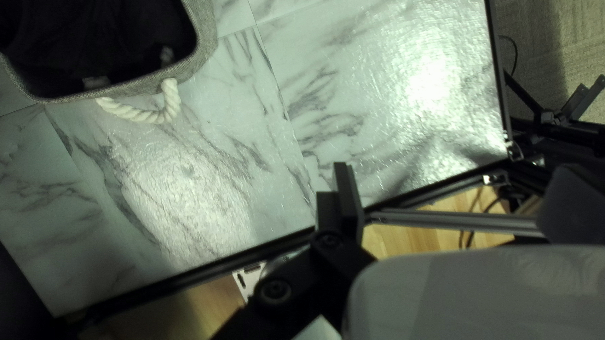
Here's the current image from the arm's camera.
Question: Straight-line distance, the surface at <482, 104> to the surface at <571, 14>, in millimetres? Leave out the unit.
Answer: 1160

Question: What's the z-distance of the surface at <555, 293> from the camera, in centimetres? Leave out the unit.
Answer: 6.7

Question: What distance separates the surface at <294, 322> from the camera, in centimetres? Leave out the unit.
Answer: 9.5

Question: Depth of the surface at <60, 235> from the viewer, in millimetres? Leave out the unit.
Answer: 509

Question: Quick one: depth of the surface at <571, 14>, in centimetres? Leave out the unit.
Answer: 126.6

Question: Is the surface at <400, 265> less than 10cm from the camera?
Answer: yes

